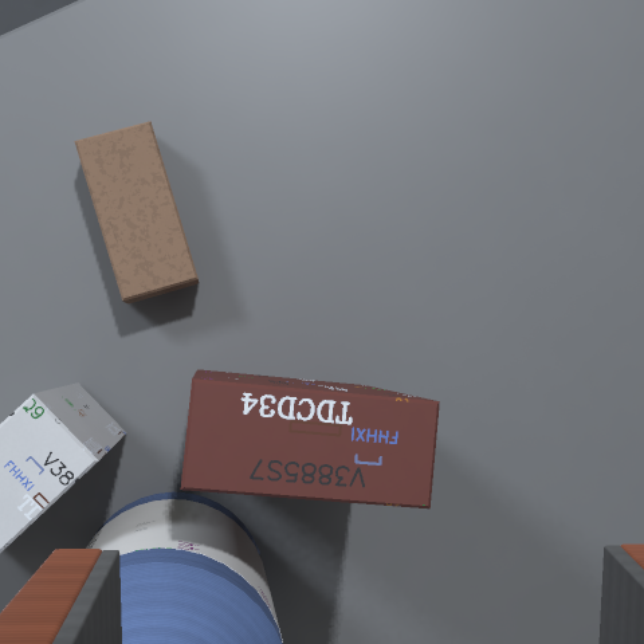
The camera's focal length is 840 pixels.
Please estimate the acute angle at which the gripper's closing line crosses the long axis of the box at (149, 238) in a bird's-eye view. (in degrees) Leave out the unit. 73
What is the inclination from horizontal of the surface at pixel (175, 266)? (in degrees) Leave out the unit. 0
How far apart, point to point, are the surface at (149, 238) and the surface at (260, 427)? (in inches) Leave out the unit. 4
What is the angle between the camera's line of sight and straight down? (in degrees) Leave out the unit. 8
